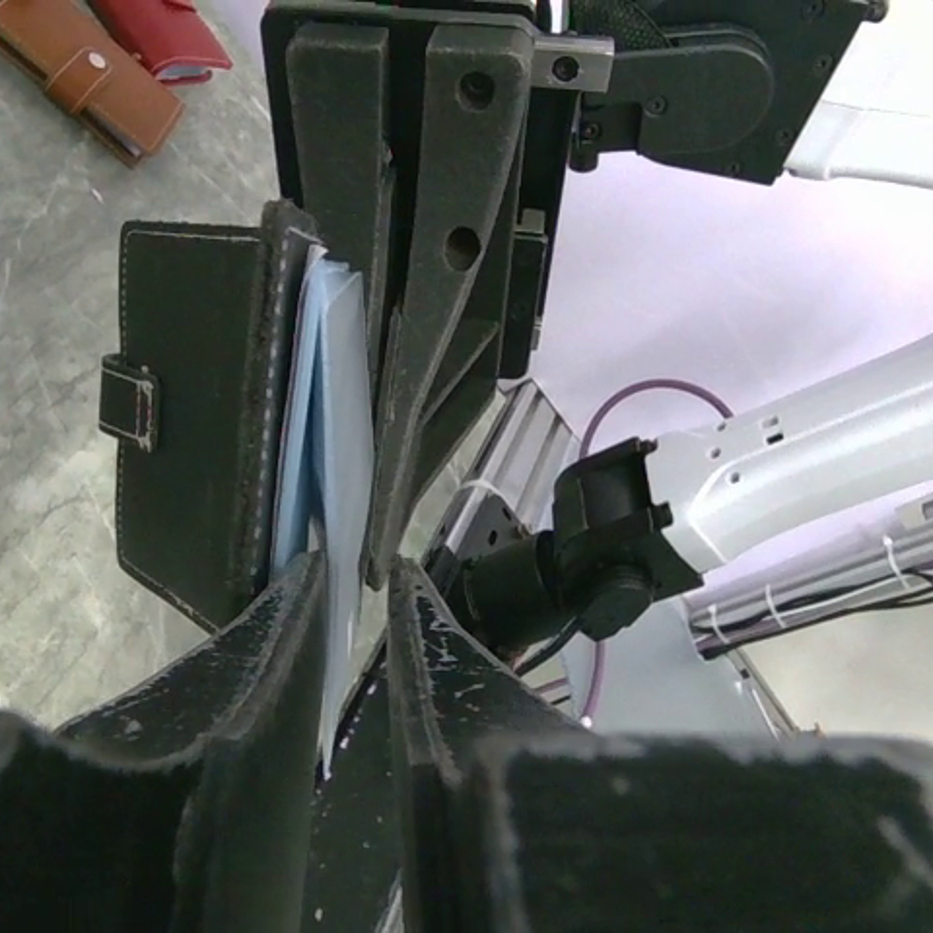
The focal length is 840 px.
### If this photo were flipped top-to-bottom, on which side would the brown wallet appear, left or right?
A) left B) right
A

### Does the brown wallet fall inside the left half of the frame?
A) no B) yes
B

